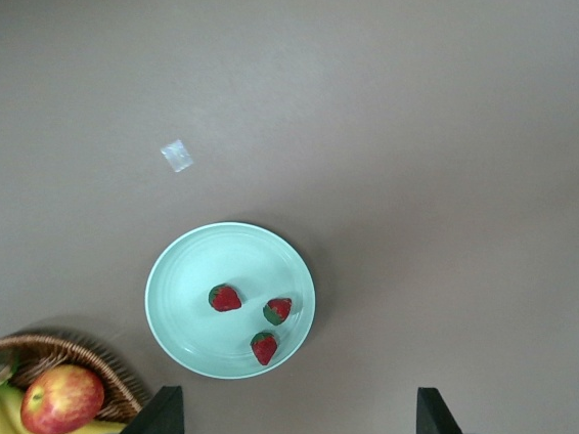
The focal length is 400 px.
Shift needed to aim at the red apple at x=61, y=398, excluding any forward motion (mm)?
left 271 mm, then down 122 mm
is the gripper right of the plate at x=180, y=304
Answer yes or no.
yes
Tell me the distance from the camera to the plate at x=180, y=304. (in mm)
482 mm
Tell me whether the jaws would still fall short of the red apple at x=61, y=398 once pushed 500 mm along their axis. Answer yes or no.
no
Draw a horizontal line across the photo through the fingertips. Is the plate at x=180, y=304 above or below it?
above
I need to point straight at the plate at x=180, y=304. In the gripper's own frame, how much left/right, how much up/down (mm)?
left 168 mm, then down 37 mm
